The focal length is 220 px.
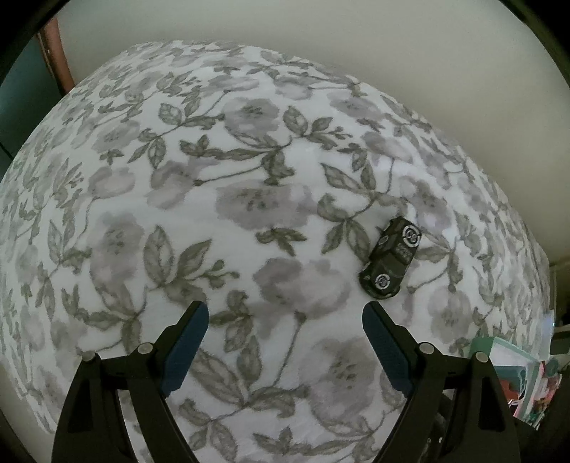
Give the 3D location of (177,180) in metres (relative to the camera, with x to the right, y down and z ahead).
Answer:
(-0.092, -0.056, 0.169)

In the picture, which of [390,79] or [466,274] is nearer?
[466,274]

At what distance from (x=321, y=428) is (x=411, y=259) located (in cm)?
14.8

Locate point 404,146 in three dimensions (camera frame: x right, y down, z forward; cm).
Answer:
(14.9, -12.1, 22.2)

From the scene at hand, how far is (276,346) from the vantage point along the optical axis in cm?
13.9

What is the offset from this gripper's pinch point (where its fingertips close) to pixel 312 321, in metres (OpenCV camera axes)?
(0.020, 0.020, 0.018)

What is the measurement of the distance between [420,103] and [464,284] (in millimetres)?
299

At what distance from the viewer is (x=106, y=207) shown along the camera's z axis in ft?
0.495

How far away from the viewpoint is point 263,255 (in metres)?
0.158

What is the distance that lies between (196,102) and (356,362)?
310 mm

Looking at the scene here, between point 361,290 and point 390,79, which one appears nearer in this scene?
point 361,290

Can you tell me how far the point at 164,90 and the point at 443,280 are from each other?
1.329ft

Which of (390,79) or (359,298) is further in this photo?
(390,79)

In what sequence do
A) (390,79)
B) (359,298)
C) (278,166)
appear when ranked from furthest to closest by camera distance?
1. (390,79)
2. (278,166)
3. (359,298)

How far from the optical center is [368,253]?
170 mm

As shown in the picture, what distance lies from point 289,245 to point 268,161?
0.263 ft

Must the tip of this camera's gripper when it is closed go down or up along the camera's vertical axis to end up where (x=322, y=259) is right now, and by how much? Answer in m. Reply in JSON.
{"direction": "up", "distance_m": 0.024}

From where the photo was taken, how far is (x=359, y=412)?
0.128 meters

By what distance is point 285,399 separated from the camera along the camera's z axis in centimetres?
12.8

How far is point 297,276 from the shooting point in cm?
15.7

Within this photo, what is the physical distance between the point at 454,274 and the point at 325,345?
15.6cm

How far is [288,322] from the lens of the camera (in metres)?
0.146

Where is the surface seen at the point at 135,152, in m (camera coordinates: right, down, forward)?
(-0.153, -0.096, 0.174)

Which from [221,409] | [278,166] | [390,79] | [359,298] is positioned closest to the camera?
[221,409]

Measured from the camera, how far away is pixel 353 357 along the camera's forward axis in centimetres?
14.3

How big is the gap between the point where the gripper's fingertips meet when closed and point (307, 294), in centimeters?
2.9

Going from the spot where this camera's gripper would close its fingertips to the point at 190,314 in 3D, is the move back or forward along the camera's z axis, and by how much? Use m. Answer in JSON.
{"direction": "back", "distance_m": 0.035}
